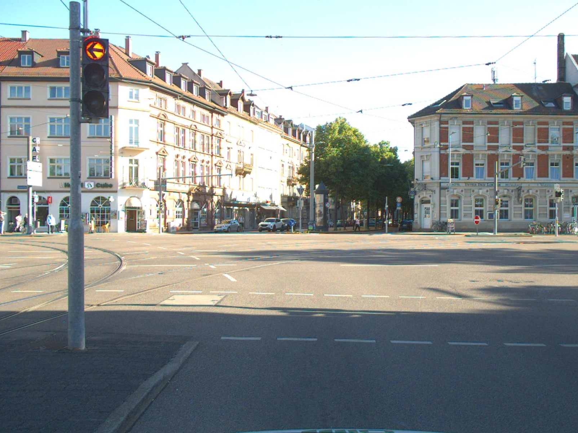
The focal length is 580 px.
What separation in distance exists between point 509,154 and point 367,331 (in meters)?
54.3

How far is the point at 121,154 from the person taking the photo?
5796cm

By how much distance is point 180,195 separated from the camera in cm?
6620

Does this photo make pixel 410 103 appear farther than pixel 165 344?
Yes

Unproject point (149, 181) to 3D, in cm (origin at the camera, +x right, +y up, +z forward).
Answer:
(-1405, 336, 5949)

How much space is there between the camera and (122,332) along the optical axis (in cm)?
713

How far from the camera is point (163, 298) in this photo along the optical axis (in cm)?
993

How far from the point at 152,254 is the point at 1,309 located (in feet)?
38.5

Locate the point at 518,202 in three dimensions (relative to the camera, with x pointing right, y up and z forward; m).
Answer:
(22.75, 1.35, 56.95)

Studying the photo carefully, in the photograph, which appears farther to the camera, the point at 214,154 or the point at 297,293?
the point at 214,154

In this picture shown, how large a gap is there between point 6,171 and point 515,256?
5259 cm

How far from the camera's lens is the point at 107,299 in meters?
9.84

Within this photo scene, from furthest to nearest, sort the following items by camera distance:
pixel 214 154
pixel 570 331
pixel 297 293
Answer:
pixel 214 154
pixel 297 293
pixel 570 331

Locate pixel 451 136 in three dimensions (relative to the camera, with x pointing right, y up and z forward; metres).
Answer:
(16.14, 7.63, 57.35)

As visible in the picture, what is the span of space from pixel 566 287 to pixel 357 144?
58.0 meters

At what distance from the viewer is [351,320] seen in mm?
8240

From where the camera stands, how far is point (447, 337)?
23.7 ft

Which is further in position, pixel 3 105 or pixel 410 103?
pixel 3 105

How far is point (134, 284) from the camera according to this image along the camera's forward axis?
38.5ft

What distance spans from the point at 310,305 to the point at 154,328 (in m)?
2.92

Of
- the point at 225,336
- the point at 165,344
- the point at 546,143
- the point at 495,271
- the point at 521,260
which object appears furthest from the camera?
the point at 546,143

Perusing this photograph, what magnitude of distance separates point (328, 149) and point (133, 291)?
2272 inches

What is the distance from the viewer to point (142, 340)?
671 centimetres
